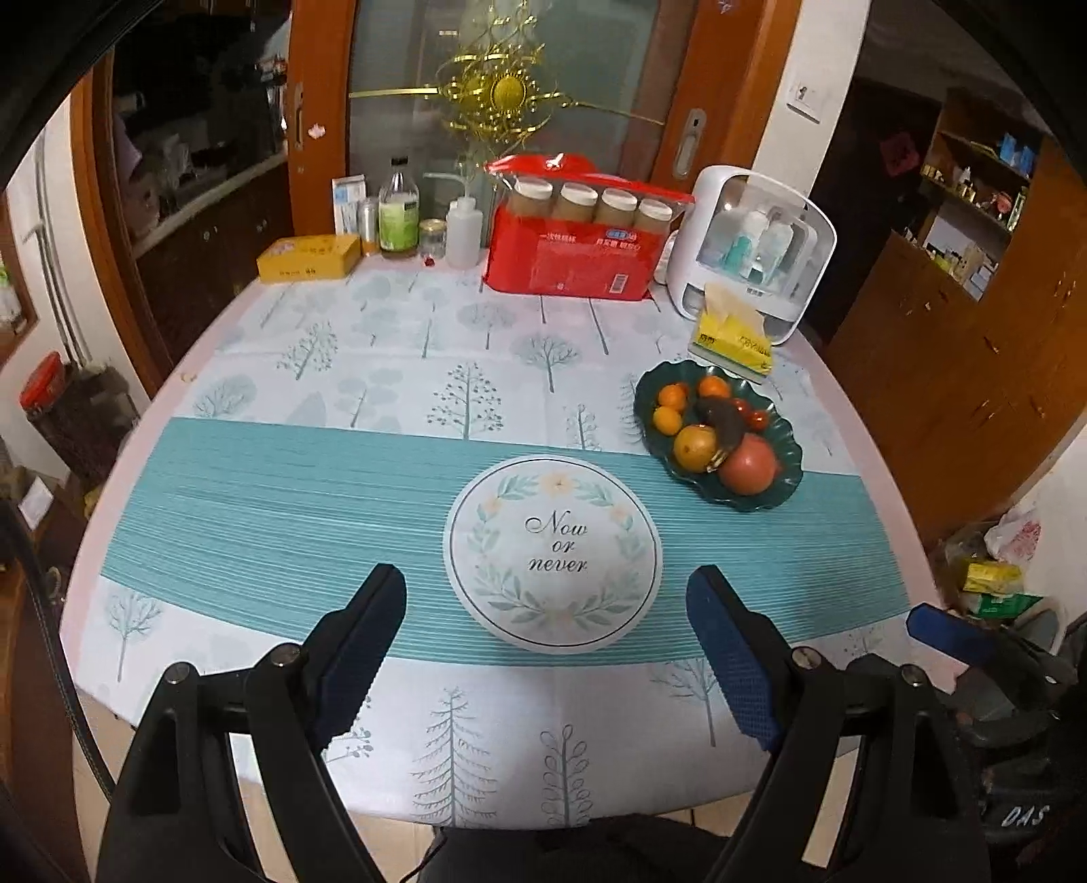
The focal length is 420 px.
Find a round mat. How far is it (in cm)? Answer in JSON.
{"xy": [552, 552], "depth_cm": 37.1}
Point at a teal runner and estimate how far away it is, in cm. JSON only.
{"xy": [271, 502], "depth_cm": 34.8}
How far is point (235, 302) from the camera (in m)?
0.55
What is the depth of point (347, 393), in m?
0.45
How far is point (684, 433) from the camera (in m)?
0.44
